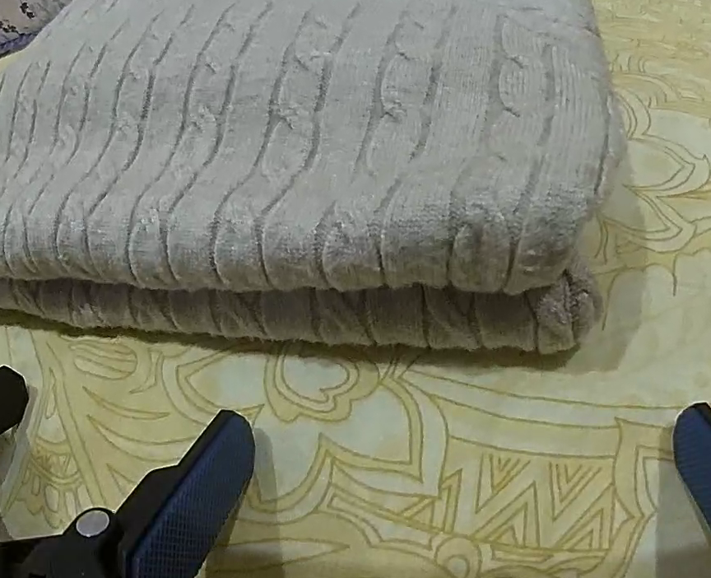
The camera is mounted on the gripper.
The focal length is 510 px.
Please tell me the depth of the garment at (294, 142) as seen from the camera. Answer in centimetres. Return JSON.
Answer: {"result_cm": 12.2}
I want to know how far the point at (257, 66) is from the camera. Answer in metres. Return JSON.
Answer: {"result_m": 0.130}
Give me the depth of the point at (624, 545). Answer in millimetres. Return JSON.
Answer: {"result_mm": 88}
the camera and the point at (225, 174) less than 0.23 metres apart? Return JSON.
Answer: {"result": true}
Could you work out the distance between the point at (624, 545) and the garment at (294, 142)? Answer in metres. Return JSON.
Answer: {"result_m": 0.121}
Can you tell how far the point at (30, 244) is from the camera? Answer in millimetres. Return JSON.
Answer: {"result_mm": 123}
